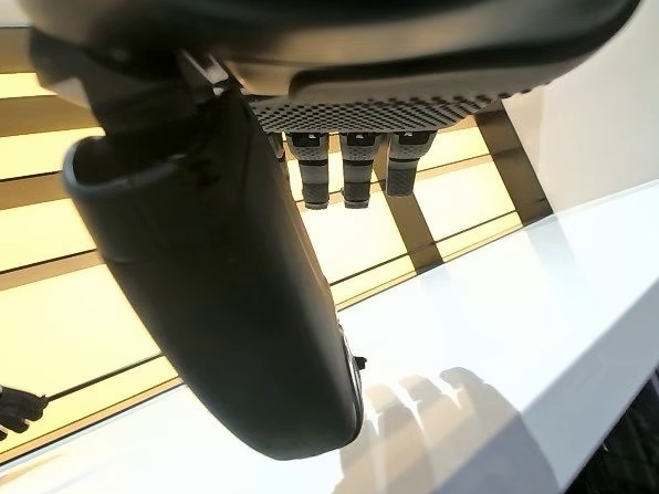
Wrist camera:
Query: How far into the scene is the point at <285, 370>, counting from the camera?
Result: 2.8 inches
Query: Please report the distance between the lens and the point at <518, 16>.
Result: 2.0 inches
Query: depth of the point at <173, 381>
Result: 25.7 inches
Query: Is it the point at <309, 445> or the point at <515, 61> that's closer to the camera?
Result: the point at <515, 61>
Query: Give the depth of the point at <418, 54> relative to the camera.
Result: 2.2 inches
